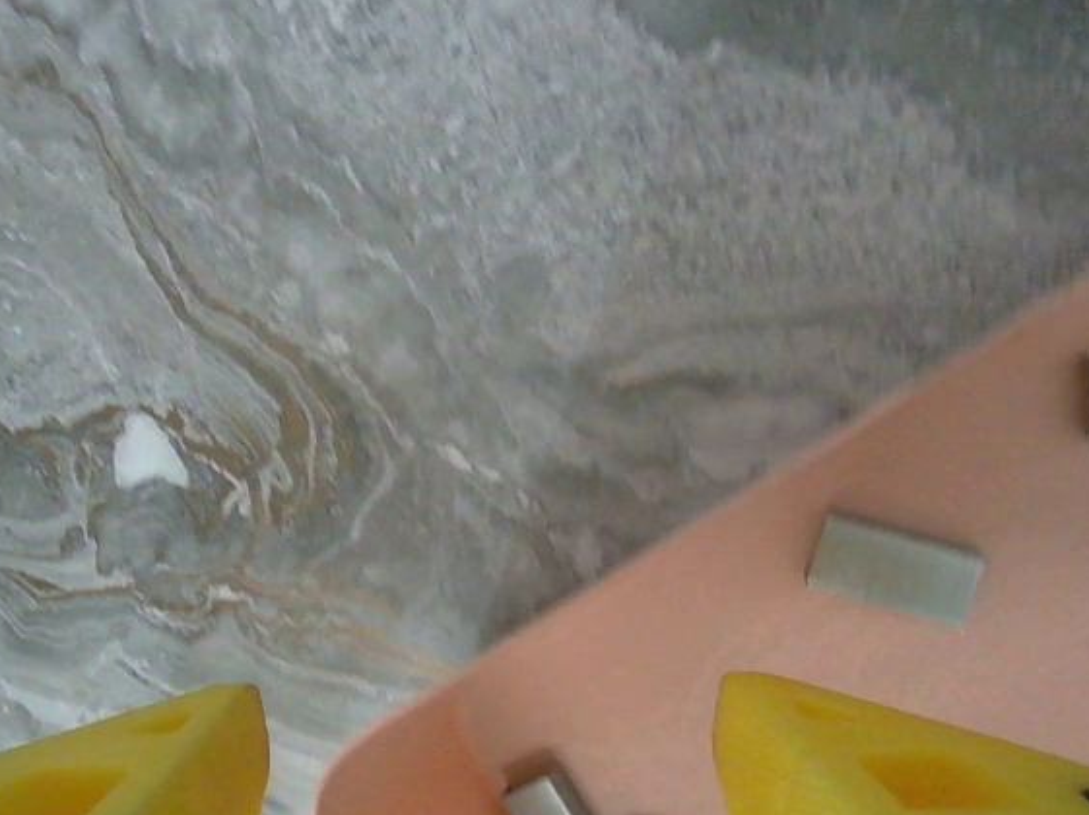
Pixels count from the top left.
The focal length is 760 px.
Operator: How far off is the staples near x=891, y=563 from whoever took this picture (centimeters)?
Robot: 11.9 cm
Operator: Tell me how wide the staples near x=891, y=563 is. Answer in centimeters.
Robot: 1.3 cm
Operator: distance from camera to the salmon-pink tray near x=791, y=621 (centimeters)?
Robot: 12.9 cm
